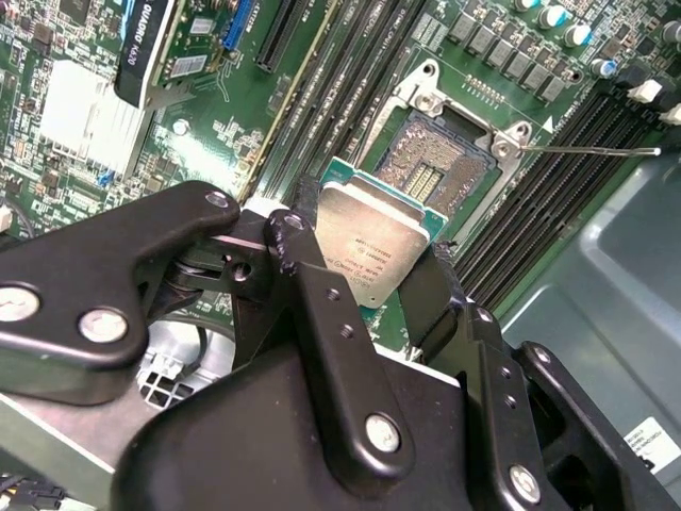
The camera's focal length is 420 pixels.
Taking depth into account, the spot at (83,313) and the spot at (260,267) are 5 cm apart.
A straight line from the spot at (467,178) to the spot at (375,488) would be 18 cm long.
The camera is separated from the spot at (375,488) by 6 cm.
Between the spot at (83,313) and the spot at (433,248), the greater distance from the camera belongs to the spot at (433,248).
